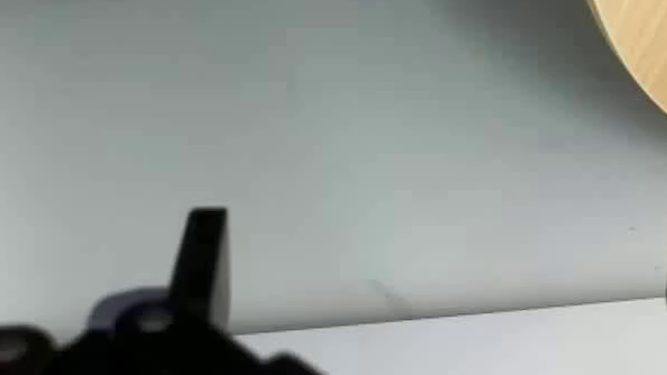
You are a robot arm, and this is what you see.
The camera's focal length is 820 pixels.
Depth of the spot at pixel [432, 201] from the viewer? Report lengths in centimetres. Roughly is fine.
That's 80 centimetres.
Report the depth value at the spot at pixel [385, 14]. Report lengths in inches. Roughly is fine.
About 41 inches from the camera.
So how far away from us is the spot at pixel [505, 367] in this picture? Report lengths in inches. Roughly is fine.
Close to 25 inches.
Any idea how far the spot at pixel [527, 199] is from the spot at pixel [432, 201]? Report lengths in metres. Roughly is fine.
Straight line: 0.09 metres.
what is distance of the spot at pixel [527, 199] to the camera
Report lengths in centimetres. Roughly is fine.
Close to 81 centimetres.
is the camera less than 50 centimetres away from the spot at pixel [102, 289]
No.
